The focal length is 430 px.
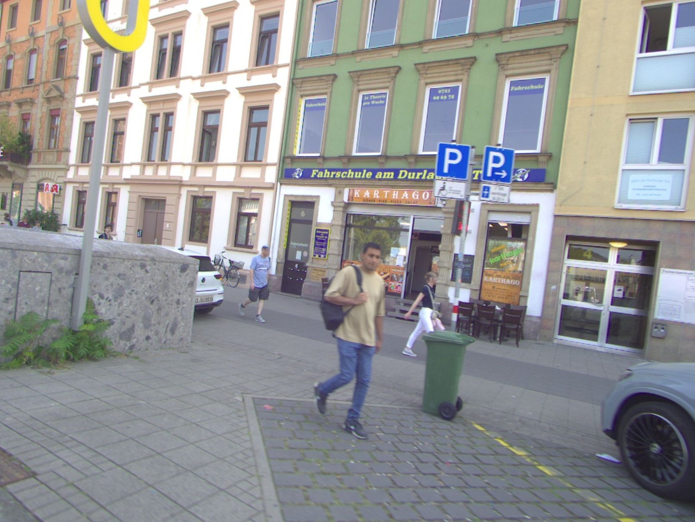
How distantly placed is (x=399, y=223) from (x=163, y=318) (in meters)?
13.8

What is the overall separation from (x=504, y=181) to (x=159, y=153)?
685 inches

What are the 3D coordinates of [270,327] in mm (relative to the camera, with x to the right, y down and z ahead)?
(-1685, 1389, 9253)

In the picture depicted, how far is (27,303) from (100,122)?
2.05 meters

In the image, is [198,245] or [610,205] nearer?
[610,205]

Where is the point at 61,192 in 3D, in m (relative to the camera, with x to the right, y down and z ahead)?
(-15.36, -3.55, 22.34)

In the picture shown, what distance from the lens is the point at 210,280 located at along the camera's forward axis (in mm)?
9126

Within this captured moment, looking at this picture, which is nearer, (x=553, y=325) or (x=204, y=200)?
(x=553, y=325)

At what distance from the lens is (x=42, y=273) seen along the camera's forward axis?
4440mm

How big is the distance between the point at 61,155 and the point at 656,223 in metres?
26.2

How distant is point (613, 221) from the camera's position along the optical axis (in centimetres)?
1108

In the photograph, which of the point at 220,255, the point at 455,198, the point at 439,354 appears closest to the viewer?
the point at 439,354

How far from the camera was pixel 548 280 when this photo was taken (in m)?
11.6

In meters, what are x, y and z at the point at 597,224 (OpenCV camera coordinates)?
(6.33, -0.89, 11.23)

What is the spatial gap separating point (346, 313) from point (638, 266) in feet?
36.6

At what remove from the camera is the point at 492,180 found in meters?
5.51

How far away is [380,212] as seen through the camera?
1429 cm

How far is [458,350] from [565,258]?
920 centimetres

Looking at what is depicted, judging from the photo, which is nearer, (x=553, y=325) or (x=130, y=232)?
(x=553, y=325)

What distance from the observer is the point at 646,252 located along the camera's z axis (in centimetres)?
1371

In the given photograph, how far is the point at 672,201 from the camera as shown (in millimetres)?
10708

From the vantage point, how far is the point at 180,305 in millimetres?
6161

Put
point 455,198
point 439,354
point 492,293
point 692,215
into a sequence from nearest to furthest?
point 439,354
point 455,198
point 692,215
point 492,293
